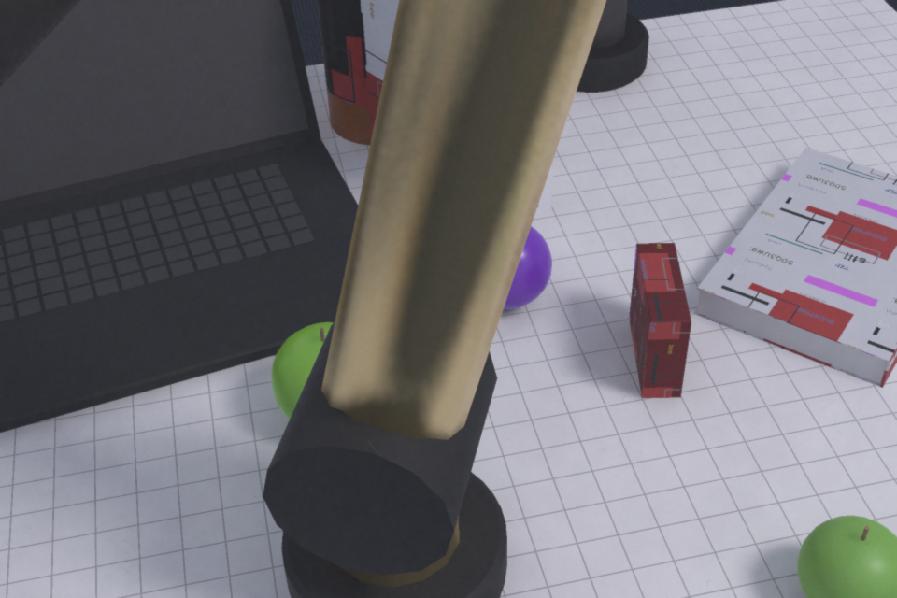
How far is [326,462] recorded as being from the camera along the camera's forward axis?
0.602 meters

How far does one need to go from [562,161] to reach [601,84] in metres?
0.112

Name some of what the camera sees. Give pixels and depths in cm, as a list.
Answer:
- laptop (160,202): 99.9 cm
- box (659,320): 79.2 cm

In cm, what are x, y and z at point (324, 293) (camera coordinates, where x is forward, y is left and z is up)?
(91.1, 9.2, 0.4)

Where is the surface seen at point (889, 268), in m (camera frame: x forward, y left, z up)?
(0.895, -0.321, 0.022)

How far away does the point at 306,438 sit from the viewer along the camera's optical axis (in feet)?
1.984

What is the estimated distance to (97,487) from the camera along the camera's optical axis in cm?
79.4

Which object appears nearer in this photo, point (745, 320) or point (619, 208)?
point (745, 320)

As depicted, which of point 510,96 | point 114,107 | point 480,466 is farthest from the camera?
point 114,107

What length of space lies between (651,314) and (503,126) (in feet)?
1.155

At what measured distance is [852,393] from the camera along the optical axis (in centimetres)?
83.8

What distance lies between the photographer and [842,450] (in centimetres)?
80.1

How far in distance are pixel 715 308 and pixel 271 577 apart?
0.371 metres

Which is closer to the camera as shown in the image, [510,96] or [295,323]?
[510,96]

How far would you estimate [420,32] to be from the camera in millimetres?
458

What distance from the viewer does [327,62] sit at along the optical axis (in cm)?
104.3

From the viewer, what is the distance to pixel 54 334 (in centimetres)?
88.5

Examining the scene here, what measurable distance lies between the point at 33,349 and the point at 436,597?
1.211 feet
